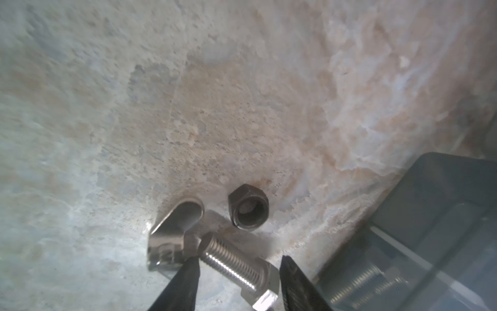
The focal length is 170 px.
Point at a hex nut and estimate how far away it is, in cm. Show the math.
Pixel: (247, 200)
Edge pixels: (229, 209), (268, 205)
Size in pixels = sqrt((268 - 229)^2 + (209 - 205)^2) = 39 px
True size: about 2.1 cm
Depth = focal length * true size / size in pixels = 170 * 2.1 / 39 = 9.2 cm
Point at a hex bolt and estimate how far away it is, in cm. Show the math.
Pixel: (254, 274)
Edge pixels: (206, 233), (276, 299)
Size in pixels = sqrt((276 - 206)^2 + (299 - 233)^2) = 96 px
True size: about 5.3 cm
Depth = focal length * true size / size in pixels = 170 * 5.3 / 96 = 9.4 cm
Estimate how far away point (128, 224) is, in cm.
9.2
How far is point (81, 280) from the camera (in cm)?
9.4
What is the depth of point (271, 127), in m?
0.095
